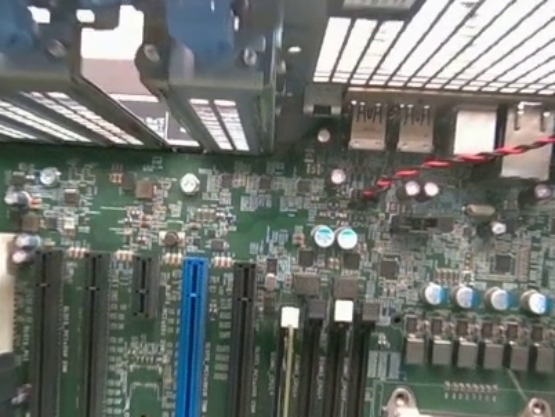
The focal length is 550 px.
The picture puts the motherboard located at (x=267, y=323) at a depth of 22 cm.
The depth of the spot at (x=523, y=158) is 20 cm.
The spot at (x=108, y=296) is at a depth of 22 cm.
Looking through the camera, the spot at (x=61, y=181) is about 22 cm away.
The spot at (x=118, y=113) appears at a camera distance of 16 cm.
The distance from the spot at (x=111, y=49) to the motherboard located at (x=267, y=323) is 14 cm.
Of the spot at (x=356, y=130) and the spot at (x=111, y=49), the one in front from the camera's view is the spot at (x=111, y=49).
